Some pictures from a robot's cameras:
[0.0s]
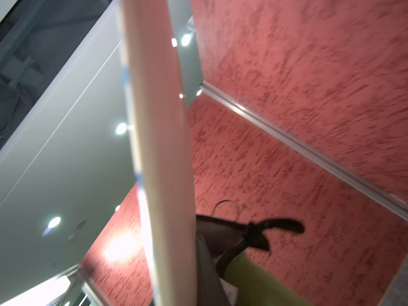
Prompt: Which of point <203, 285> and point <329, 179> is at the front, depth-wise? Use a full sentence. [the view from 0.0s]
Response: Looking at point <203, 285> and point <329, 179>, what sits nearer the lens is point <203, 285>.

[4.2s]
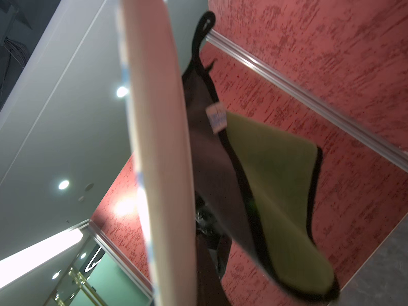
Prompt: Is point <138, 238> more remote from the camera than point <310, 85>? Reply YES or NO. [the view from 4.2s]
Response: YES

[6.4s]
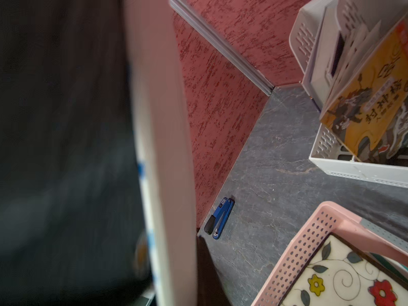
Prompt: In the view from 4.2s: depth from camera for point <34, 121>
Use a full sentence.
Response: Point <34, 121> has a depth from the camera of 1355 mm.

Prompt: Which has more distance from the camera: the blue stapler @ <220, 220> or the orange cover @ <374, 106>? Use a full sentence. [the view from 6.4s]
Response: In terms of distance to the camera, between the orange cover @ <374, 106> and the blue stapler @ <220, 220> the larger belongs to the blue stapler.

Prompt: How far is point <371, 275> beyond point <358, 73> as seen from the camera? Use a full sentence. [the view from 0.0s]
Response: Relative to point <358, 73>, point <371, 275> is further back by 302 mm.

